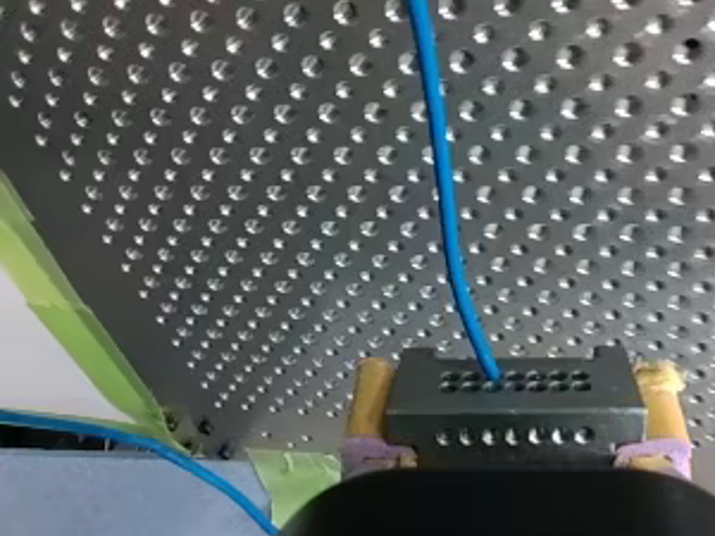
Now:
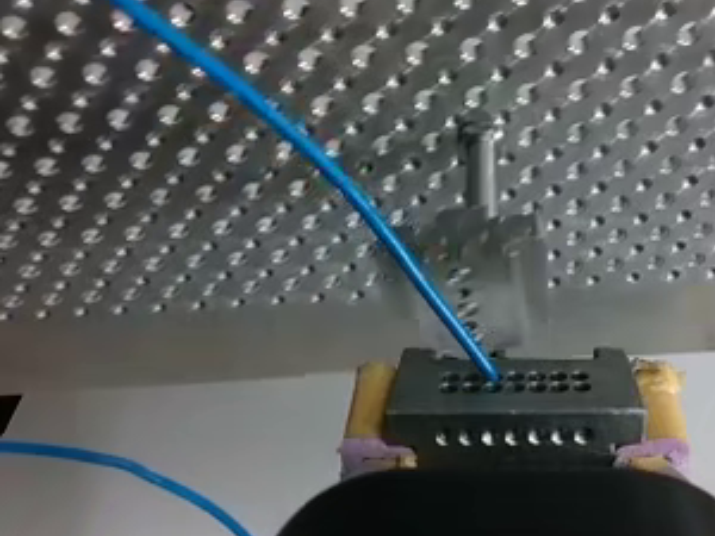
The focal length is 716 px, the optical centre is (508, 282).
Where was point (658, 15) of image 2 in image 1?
out of view
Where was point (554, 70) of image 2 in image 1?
out of view
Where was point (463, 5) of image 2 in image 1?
out of view
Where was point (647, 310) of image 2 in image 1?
out of view
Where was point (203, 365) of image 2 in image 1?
out of view
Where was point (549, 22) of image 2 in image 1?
out of view
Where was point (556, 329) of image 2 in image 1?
out of view
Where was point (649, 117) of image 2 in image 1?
out of view
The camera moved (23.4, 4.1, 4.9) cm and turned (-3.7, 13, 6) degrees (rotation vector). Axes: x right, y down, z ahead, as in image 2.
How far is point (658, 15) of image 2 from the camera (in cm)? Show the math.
In image 1: out of view, so can't triangulate
Estimated depth ≈ 25.6 cm
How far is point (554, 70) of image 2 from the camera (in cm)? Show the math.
In image 1: out of view, so can't triangulate
Estimated depth ≈ 27.1 cm
